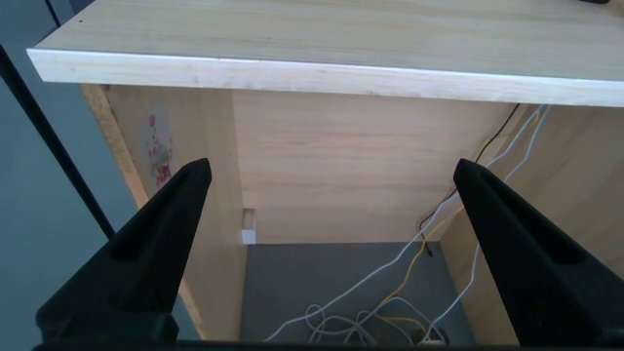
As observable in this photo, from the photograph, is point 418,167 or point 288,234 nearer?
point 418,167

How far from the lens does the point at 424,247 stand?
1195 mm

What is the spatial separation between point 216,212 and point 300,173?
0.360m

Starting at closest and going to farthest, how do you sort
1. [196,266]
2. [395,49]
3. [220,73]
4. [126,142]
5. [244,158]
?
[220,73] → [395,49] → [126,142] → [196,266] → [244,158]

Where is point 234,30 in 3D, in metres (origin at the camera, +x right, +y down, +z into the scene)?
(-0.050, -0.104, 0.211)

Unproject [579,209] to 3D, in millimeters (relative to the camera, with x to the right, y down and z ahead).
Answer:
(575, 43, 683)

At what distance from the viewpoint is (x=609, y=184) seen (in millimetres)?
625

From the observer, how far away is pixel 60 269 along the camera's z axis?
3.909 feet

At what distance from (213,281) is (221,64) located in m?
0.460

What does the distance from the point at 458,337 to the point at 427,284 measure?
18.0cm

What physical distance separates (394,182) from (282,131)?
0.389 metres

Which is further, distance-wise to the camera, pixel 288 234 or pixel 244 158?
pixel 288 234

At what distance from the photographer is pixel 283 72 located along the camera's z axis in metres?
0.189

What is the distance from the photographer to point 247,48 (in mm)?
194

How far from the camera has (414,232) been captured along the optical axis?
1178 mm

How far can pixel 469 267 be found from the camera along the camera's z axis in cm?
104.1

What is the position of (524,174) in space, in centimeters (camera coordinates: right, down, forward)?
(54.9, -3.7, 82.0)

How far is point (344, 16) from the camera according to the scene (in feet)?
0.789

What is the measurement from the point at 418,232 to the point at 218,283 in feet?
2.613

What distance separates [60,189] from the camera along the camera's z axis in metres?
1.179

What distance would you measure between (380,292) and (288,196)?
0.454 meters

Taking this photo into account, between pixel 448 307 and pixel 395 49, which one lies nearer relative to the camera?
pixel 395 49

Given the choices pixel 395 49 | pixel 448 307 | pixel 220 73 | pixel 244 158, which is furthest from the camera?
pixel 448 307
